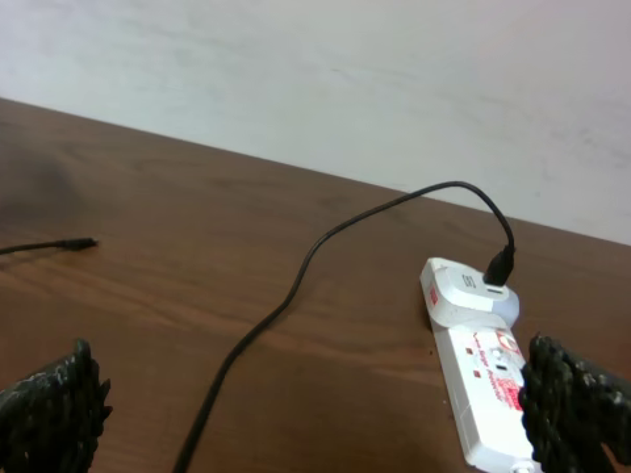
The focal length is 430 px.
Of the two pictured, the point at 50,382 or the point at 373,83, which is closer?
the point at 50,382

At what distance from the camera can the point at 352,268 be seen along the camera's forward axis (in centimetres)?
42.9

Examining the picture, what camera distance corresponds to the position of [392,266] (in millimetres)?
447

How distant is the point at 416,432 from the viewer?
0.929 ft

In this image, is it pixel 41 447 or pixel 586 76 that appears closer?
pixel 41 447

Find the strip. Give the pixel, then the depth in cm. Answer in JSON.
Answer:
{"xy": [487, 396], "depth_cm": 29.1}

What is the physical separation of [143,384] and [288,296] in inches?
5.45

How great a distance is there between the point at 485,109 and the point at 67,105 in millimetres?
575

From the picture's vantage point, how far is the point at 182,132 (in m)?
0.601

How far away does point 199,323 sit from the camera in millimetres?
327

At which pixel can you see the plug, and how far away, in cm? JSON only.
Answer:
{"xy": [468, 289], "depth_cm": 34.4}

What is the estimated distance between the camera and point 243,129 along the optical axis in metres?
0.594

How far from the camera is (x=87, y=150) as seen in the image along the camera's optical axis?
0.538m

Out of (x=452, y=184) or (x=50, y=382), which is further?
(x=452, y=184)

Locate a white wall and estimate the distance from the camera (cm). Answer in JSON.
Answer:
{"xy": [414, 91], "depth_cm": 55.5}

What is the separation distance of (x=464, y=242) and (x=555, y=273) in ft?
0.350

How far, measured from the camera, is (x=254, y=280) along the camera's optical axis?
38.3 centimetres

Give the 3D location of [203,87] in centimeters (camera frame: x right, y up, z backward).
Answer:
(-15.1, 20.1, -56.8)

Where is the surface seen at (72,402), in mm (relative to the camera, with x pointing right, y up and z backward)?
(-45, -31, -78)

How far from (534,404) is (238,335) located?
0.258m
